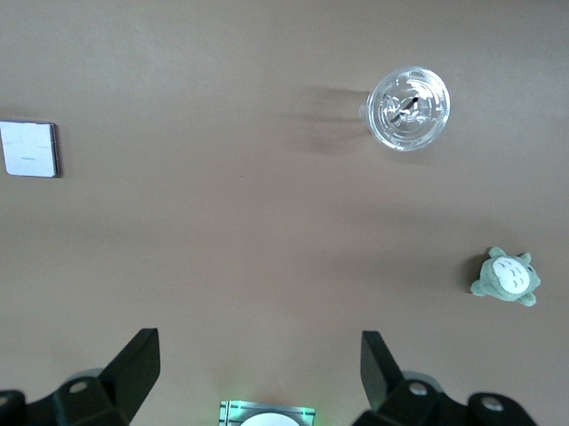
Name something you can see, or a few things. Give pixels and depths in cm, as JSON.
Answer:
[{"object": "phone", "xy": [29, 148], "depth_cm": 54.0}]

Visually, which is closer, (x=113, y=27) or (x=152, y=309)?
(x=113, y=27)

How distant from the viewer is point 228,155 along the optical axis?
1.853 feet

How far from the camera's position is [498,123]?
21.87 inches

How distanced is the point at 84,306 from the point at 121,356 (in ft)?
2.02

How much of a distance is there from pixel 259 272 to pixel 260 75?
0.33 meters

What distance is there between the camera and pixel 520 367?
68.6cm

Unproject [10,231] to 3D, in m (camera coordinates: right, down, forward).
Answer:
(-0.483, 0.029, 0.595)

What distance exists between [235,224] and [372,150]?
0.862 ft

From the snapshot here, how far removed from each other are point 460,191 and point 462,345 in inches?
12.35

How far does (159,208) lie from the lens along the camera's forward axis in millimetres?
587

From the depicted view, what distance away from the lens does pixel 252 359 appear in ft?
2.21

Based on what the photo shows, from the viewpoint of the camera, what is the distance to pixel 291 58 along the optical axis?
52.6 cm

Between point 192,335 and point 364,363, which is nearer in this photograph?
point 364,363

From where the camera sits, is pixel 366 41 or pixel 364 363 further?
pixel 366 41

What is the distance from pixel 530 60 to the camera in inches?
20.87

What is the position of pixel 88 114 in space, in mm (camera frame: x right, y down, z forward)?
(-316, -159, 544)

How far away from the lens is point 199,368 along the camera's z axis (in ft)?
2.22
